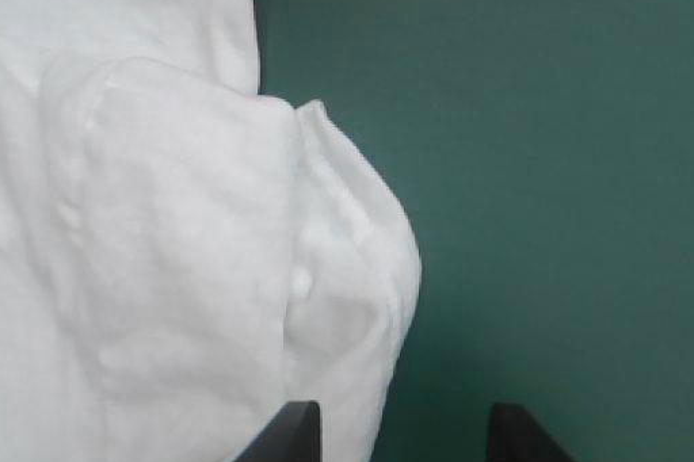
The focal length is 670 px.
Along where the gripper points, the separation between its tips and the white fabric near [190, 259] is 3.8 in.
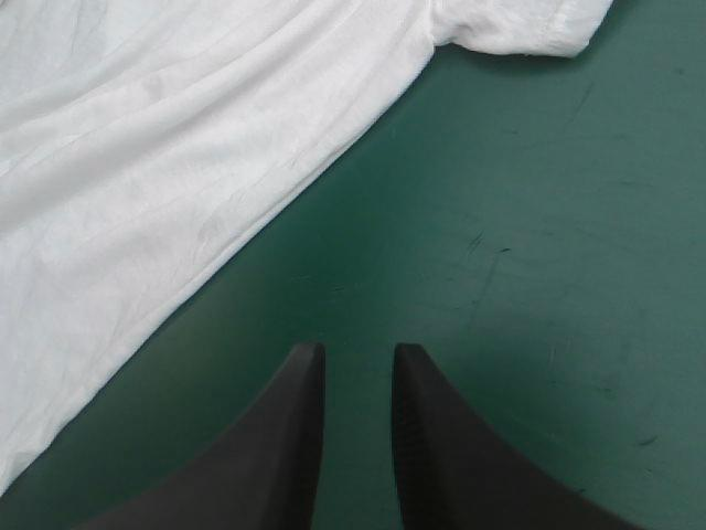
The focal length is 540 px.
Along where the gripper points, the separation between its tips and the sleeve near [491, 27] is 6.8 in.
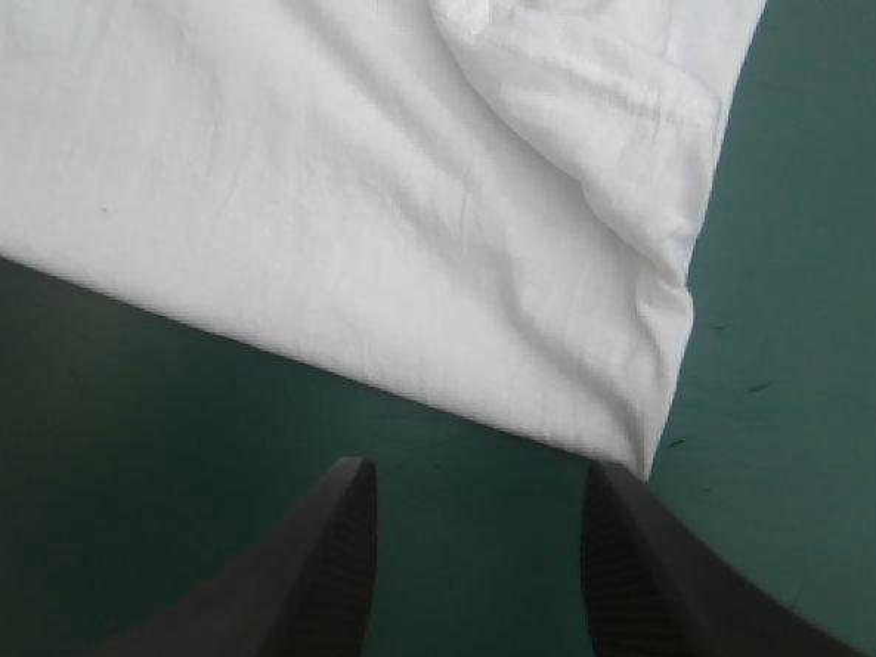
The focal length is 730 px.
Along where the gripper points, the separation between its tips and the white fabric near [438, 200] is 5.7 in.
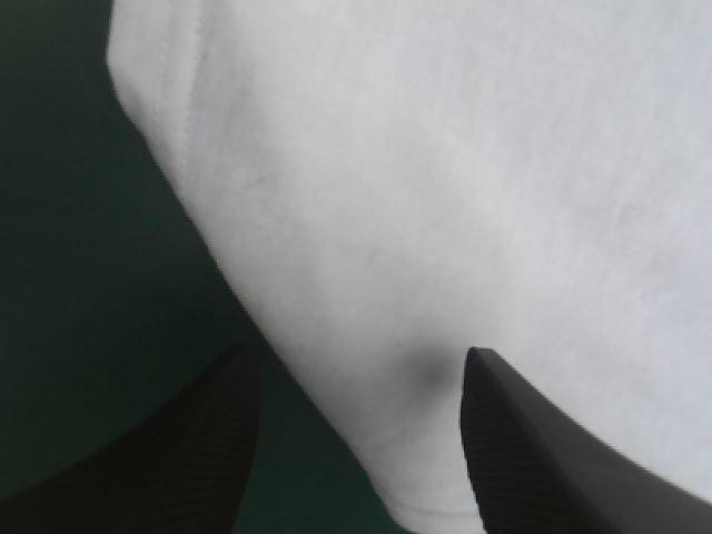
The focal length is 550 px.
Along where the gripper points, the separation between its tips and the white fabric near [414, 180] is 0.9 in.
